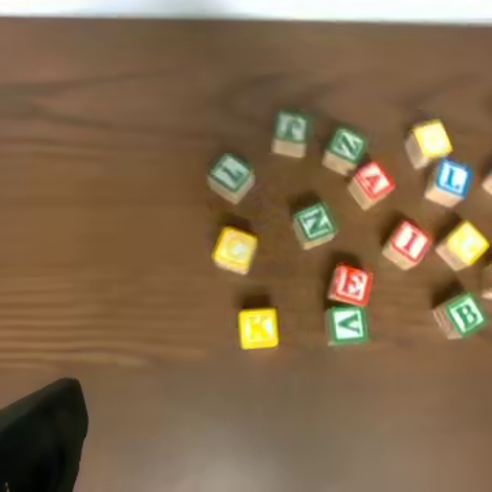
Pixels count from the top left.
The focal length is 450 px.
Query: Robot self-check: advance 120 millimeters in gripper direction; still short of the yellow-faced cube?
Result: yes
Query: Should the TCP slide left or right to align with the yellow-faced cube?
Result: right
